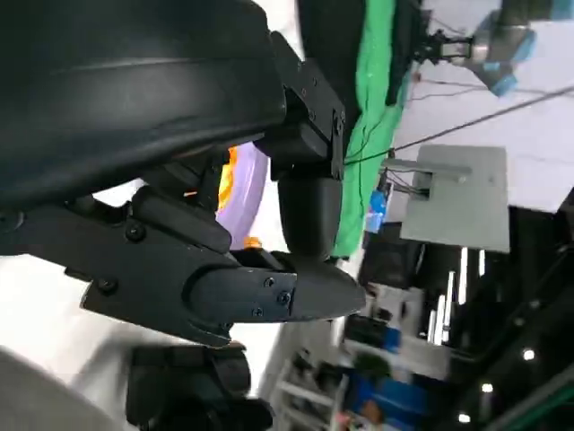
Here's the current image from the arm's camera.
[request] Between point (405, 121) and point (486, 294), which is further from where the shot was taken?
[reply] point (486, 294)
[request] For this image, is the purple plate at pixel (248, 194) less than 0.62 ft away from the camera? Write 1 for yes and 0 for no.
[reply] 0
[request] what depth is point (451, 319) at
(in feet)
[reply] 15
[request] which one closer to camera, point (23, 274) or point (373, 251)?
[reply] point (23, 274)
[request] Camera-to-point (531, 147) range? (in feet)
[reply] 6
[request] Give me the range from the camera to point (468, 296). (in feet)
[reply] 15
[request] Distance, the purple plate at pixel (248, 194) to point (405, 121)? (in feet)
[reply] 5
